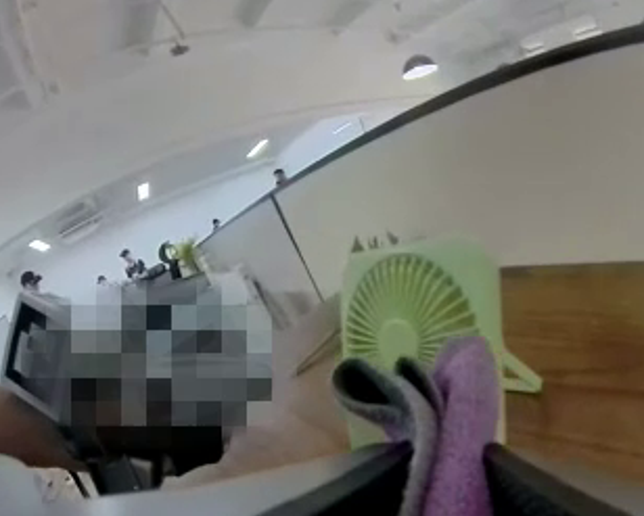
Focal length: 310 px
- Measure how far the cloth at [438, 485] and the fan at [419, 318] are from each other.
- Straight line: 0.11 metres.
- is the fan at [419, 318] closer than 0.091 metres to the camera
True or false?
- False
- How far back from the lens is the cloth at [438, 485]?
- Around 0.07 metres.
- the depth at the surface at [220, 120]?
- I'd estimate 4.00 metres.
